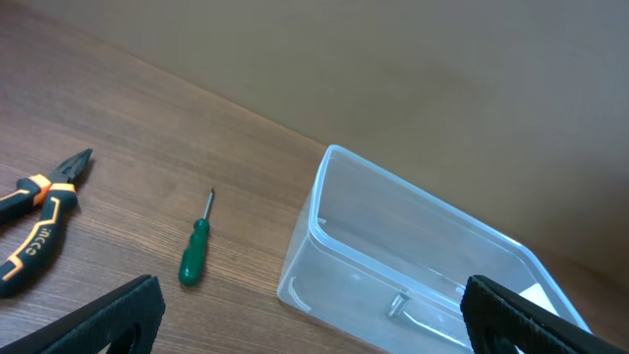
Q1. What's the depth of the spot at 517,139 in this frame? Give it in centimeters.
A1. Depth: 62.7 centimeters.

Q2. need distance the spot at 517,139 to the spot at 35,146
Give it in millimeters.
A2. roughly 743 millimeters

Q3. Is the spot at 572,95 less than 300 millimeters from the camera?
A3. no

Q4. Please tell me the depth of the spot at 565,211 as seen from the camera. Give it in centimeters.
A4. 72.1 centimeters from the camera.

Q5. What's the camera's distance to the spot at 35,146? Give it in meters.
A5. Close to 0.302 meters.

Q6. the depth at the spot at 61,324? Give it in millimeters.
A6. Its depth is about 63 millimeters.

